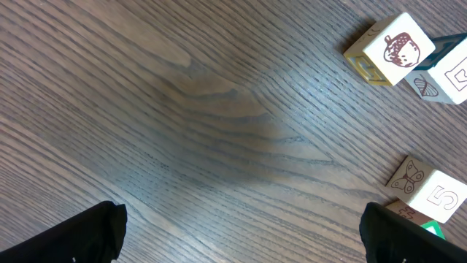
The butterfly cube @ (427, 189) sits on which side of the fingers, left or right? right
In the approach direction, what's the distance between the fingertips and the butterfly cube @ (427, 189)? 0.055 meters
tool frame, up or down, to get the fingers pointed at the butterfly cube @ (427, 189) down
